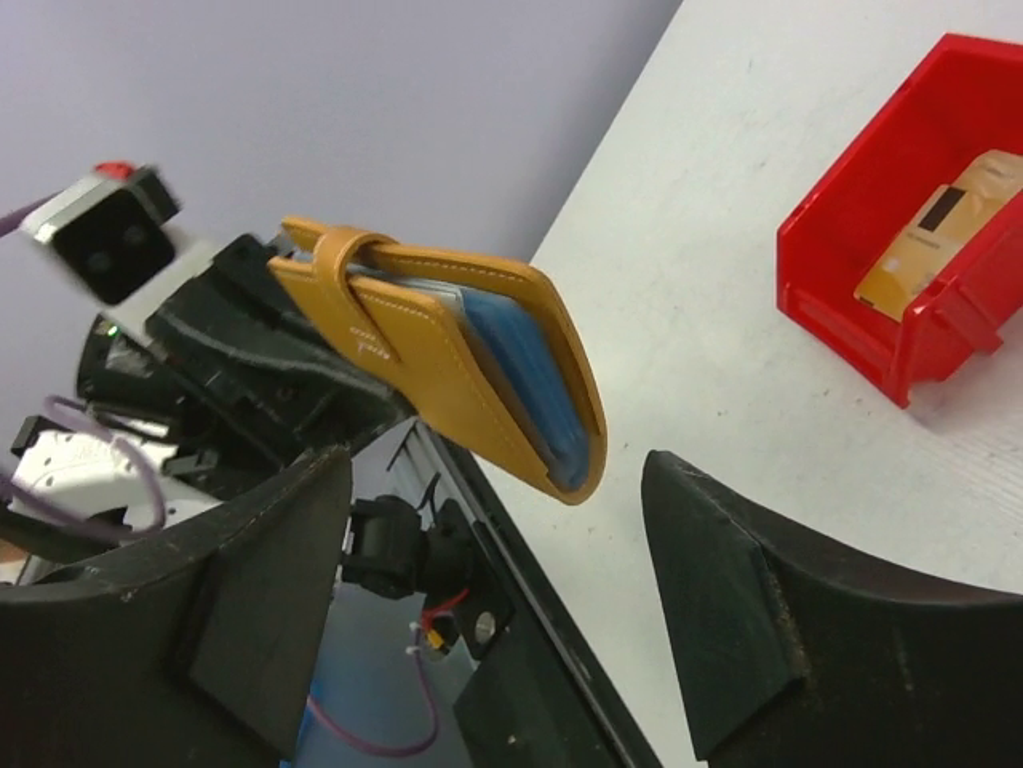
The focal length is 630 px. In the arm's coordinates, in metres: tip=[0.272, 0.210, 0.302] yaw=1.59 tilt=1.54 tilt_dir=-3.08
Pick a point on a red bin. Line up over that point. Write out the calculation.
Red bin: at (863, 343)
Where the gripper would land: (1000, 657)
Gap right in the picture ≈ 0.014 m, ignoring height (the point only appears left of the landing spot because of the viewpoint)
Gap up in the picture ≈ 0.166 m
Picture right, in the arm's axes = (cos(yaw), sin(yaw)) = (cos(1.59), sin(1.59)) = (-0.019, 1.000)
Picture up, in the arm's axes = (-sin(yaw), cos(yaw)) = (-1.000, -0.019)
Move = gap right · picture right + gap up · picture up = 0.014 · (-0.019, 1.000) + 0.166 · (-1.000, -0.019) = (-0.166, 0.011) m
Target = tip + move = (0.272, 0.210) + (-0.166, 0.011) = (0.106, 0.221) m
Distance to move = √((-0.166)² + 0.011²) = 0.166 m
Lined up already (within 0.02 m)? 0.166 ≥ 0.02, so no
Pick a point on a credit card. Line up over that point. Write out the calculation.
Credit card: at (935, 240)
Where the gripper would land: (1000, 657)
Gap right in the picture ≈ 0.067 m, ignoring height (the point only appears left of the landing spot because of the viewpoint)
Gap up in the picture ≈ 0.230 m
Picture right, in the arm's axes = (cos(yaw), sin(yaw)) = (cos(1.59), sin(1.59)) = (-0.019, 1.000)
Picture up, in the arm's axes = (-sin(yaw), cos(yaw)) = (-1.000, -0.019)
Move = gap right · picture right + gap up · picture up = 0.067 · (-0.019, 1.000) + 0.230 · (-1.000, -0.019) = (-0.231, 0.063) m
Target = tip + move = (0.272, 0.210) + (-0.231, 0.063) = (0.041, 0.273) m
Distance to move = √((-0.231)² + 0.063²) = 0.239 m
Lined up already (within 0.02 m)? 0.239 ≥ 0.02, so no
